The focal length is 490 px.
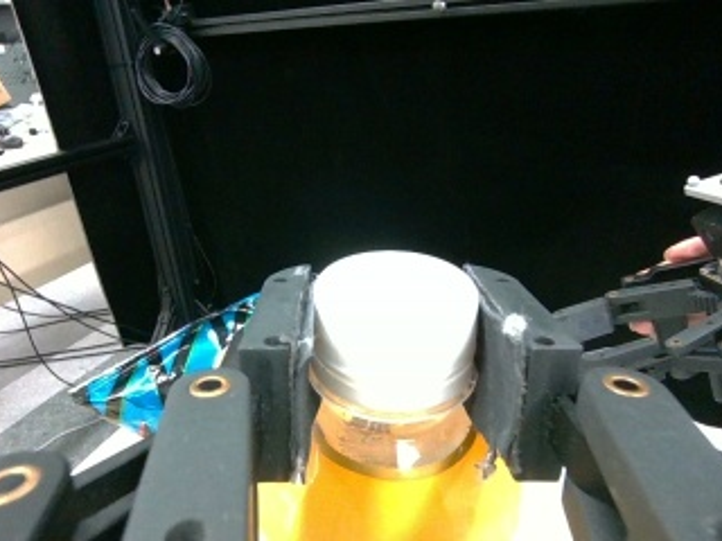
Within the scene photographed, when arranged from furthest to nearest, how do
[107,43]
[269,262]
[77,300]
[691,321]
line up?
1. [77,300]
2. [269,262]
3. [107,43]
4. [691,321]

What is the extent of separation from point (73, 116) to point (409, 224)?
2.686 ft

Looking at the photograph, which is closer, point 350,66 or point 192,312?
point 350,66

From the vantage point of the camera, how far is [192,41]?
1127 mm

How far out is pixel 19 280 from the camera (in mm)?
1420

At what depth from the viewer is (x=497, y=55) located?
0.945 meters

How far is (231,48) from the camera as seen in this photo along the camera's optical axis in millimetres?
1114

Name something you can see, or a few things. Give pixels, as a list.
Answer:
- white cap [395,305]

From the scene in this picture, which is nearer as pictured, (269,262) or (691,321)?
(691,321)

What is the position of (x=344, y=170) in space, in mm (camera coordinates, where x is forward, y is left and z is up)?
(1150, 41, 235)

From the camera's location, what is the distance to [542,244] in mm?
1058

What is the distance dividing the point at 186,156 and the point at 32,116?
694 millimetres

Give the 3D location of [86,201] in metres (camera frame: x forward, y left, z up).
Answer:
(1.204, 0.688, 0.172)

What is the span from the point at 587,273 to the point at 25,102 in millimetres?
1842

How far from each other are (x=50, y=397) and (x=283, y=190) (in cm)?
104.3

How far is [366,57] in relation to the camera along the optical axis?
3.379 ft

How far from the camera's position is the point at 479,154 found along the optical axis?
3.373ft

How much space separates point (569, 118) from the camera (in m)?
0.946
